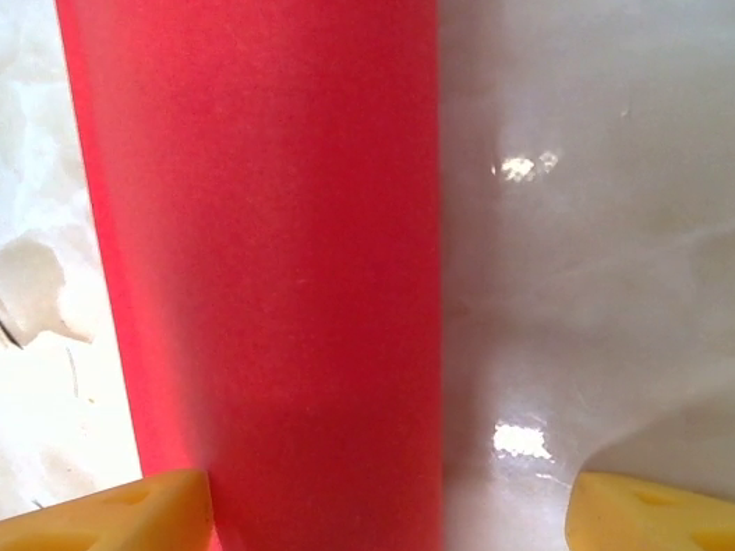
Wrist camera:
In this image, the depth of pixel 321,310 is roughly 76 mm.
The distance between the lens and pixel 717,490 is 78 mm.
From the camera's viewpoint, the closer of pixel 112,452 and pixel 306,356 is pixel 306,356.
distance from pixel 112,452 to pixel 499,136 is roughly 122 mm
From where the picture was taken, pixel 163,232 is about 82 mm away.
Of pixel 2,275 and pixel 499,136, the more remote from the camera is pixel 2,275.
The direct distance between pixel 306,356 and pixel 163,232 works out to 28 mm.
